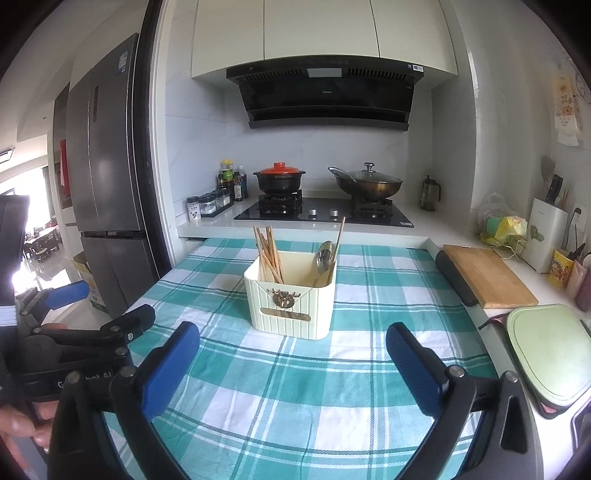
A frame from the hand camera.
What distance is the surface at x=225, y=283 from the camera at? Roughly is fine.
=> 609 millimetres.
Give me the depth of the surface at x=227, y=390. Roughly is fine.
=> 317 millimetres.
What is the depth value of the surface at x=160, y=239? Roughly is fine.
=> 884 millimetres.
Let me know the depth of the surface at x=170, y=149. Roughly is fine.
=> 796 millimetres.
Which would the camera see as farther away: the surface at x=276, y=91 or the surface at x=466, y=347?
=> The surface at x=276, y=91.
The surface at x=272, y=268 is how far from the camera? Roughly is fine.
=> 472 millimetres.
